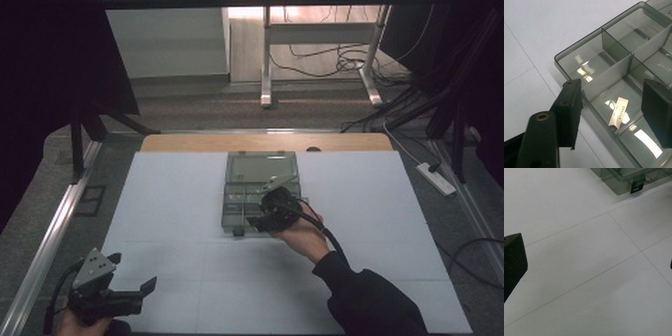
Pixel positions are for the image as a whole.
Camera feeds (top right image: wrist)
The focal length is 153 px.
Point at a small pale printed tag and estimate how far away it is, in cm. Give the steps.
Pixel: (618, 111)
Edge pixels: (614, 127), (623, 98)
Size in the image = √((623 - 614)² + (127 - 98)²) = 30 px
True size ≈ 3.3 cm
Depth = focal length × true size / size in the image = 153 × 3.3 / 30 = 16.8 cm
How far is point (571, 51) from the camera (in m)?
0.165
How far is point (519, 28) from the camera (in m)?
0.238
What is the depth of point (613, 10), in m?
0.240
